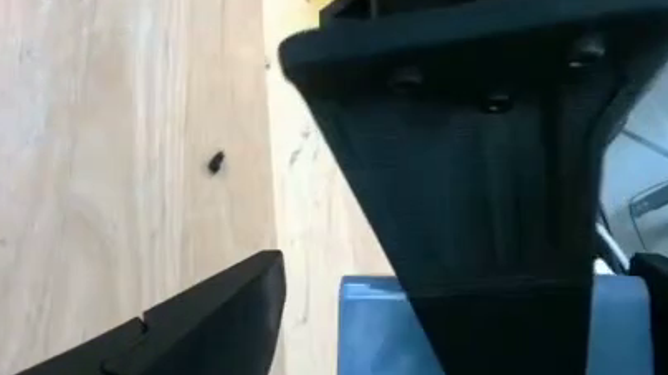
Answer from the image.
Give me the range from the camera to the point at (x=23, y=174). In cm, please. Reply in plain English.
The range from the camera to the point at (x=23, y=174) is 22.3 centimetres.

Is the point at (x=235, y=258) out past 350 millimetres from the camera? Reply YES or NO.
NO

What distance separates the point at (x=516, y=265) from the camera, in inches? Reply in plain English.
The estimated depth of the point at (x=516, y=265) from the camera is 3.0 inches.

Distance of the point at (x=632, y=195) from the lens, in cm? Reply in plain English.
The point at (x=632, y=195) lies at roughly 267.3 centimetres from the camera.

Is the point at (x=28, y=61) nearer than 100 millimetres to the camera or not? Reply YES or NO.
NO

